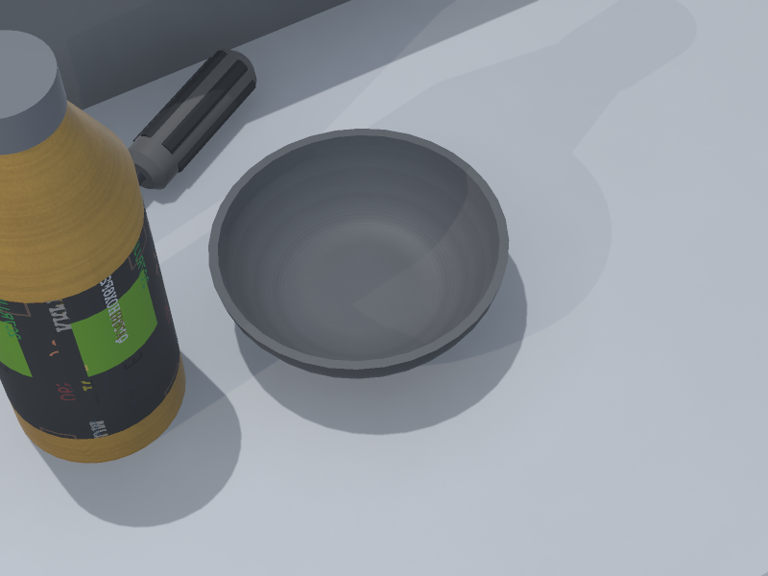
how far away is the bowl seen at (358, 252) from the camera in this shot About 53.7 centimetres.
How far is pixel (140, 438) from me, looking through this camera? About 49.5 centimetres.
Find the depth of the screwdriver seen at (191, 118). About 55.5 centimetres.
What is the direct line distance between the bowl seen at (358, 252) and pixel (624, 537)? About 13.1 centimetres.
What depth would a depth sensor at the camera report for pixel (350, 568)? About 47.5 centimetres.
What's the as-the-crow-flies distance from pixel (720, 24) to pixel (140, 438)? About 26.7 centimetres.
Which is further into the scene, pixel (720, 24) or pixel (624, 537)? Pixel (720, 24).
